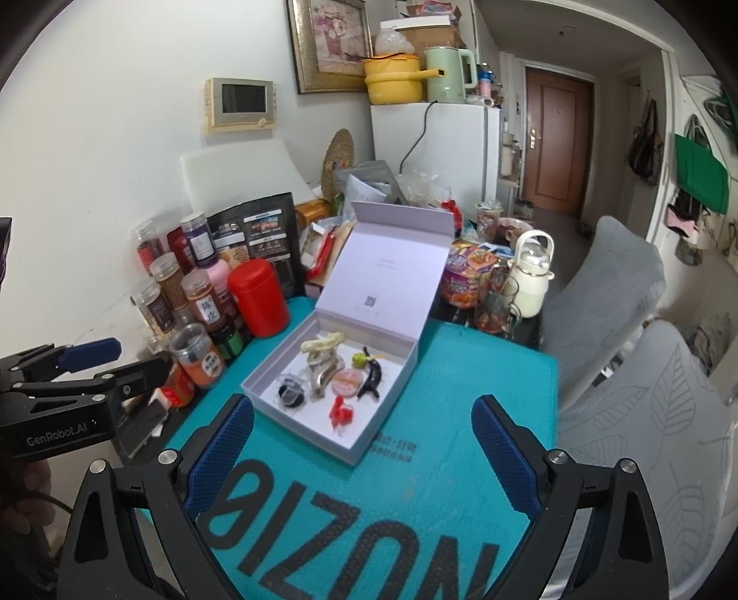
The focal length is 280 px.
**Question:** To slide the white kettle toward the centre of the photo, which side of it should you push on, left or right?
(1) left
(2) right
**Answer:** 2

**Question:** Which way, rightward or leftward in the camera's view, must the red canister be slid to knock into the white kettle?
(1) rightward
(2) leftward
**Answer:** 1

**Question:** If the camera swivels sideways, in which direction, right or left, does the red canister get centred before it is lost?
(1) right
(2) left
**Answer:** 2

